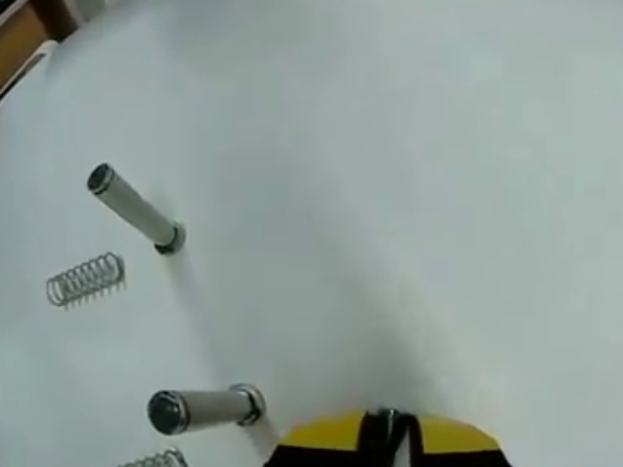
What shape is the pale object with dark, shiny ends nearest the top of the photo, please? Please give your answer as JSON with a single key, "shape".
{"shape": "long, thin cylinder"}
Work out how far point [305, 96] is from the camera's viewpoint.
around 191 millimeters
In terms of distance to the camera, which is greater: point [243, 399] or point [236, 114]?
point [236, 114]
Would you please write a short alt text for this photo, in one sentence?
Two slim cylindrical parts and two metal springs lie on a pale surface, with a black and yellow gripper at the bottom edge.
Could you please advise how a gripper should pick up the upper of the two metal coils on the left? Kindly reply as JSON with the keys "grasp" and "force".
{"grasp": "close the fingers across the sides of the coil, near the middle of its length", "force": "gentle, so the wire is not bent or squashed"}
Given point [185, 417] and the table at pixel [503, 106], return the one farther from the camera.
the table at pixel [503, 106]
